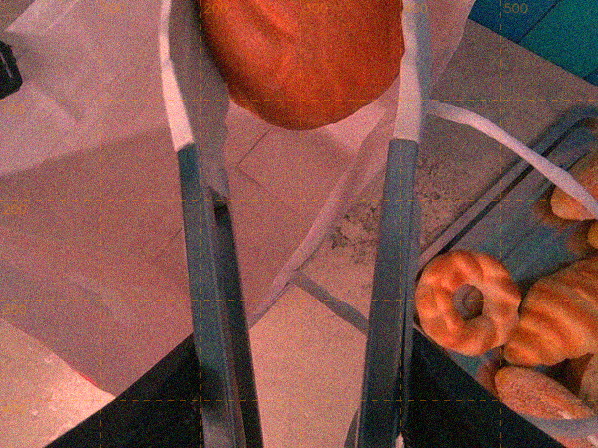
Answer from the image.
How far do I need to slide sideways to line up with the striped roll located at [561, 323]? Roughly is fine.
Right by 24cm.
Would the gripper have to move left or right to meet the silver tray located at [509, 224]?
Right.
